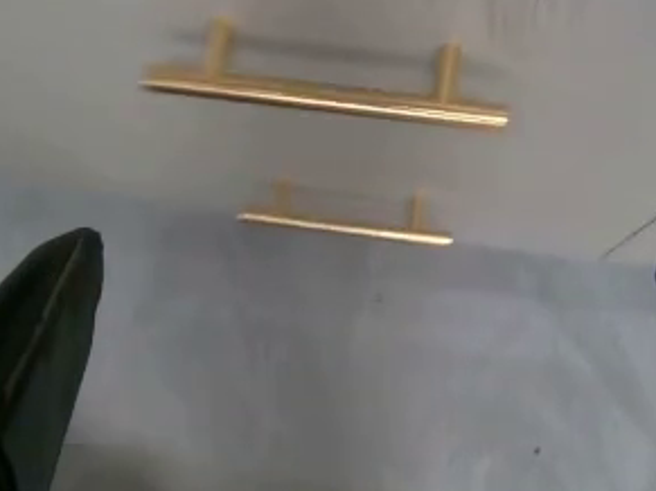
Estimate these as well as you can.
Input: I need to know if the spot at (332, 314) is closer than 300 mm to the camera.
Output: No
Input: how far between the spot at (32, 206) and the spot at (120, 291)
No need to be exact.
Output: Close to 126 mm.
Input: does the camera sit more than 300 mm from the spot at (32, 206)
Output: Yes
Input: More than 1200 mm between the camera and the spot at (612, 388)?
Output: No
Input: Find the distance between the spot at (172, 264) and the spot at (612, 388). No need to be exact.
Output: They're about 414 mm apart.
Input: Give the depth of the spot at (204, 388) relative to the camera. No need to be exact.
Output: 668 mm, roughly.
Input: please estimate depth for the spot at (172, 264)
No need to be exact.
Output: About 691 mm from the camera.
